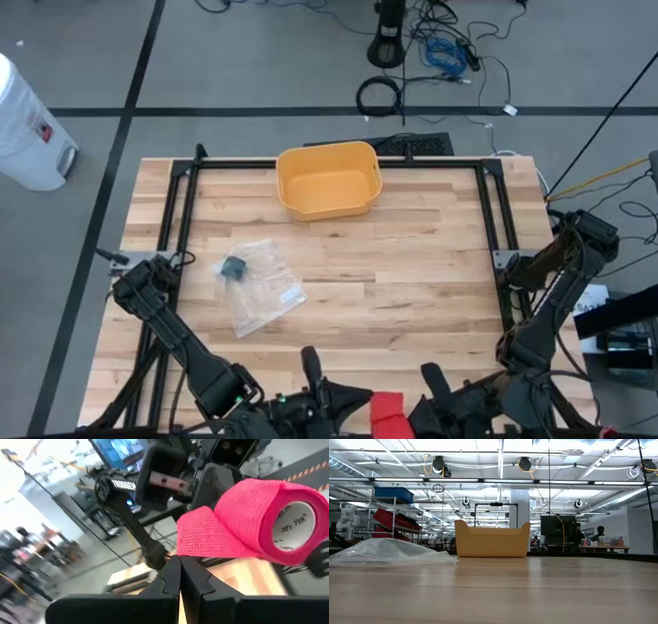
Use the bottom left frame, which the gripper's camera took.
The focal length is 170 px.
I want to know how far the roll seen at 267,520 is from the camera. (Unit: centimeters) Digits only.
9
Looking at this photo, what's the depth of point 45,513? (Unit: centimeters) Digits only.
469
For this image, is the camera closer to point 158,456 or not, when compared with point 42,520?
Yes.
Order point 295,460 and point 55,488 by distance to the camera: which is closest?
point 295,460
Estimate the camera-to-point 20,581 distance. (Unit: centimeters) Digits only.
237
